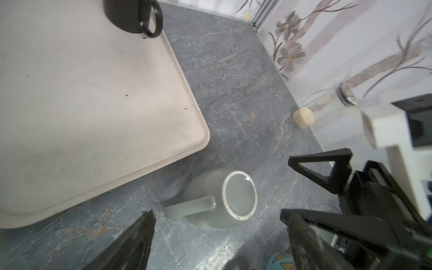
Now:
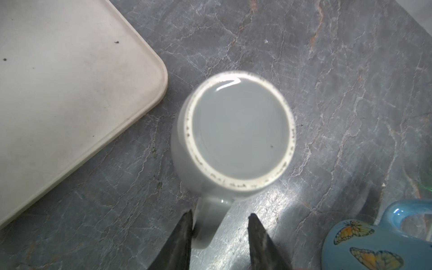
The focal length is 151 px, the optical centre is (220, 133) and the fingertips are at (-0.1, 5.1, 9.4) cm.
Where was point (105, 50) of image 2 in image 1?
[179, 110]
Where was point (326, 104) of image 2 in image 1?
[278, 180]
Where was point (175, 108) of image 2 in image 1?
[205, 156]
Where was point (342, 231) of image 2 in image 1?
[277, 256]
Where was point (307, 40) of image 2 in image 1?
[274, 143]
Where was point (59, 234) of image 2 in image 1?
[125, 209]
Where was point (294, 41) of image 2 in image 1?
[268, 141]
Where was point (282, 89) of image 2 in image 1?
[259, 164]
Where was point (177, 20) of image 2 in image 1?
[216, 108]
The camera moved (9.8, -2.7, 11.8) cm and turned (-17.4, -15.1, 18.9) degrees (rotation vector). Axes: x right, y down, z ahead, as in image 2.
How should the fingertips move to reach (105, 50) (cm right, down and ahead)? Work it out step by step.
In image 1: (179, 110)
Lens distortion: small
Without the rotation = (179, 110) rotated by (17.4, 15.1, -18.9) degrees = (205, 71)
Disparity in x = 205 - 105 = 100 px
Pixels from centre = 205 - 220 = -15 px
Depth = (focal length × move right - pixels from centre × move ahead) / disparity = (151 × 9.8 - (-15) × 11.8) / 100 = (1479.8 - (-177)) / 100 = 1656.8 / 100 = 16.6 cm
Right of the camera ≈ -12.7 cm
Down from the camera ≈ -8.6 cm
From the fingertips = (right, down, depth) - fingertips = (-12.7, -8.6, 16.6) - (-0.1, 5.1, 9.4) = (-12.6, -13.7, 7.2) cm
Would closing now pinch that exact spot? no
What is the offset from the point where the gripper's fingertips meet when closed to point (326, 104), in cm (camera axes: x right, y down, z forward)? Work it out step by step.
In image 1: (278, 180)
Lens distortion: small
Without the rotation = (278, 180) rotated by (17.4, 15.1, -18.9) degrees = (334, 106)
Disparity in x = 334 - 326 = 8 px, too small to triangulate
Depth by eye ≈ 20.5 cm
Right of the camera ≈ 14.3 cm
Down from the camera ≈ -3.7 cm
From the fingertips = (right, down, depth) - fingertips = (14.3, -3.7, 20.5) - (-0.1, 5.1, 9.4) = (14.4, -8.8, 11.1) cm
Would closing now pinch that exact spot? no
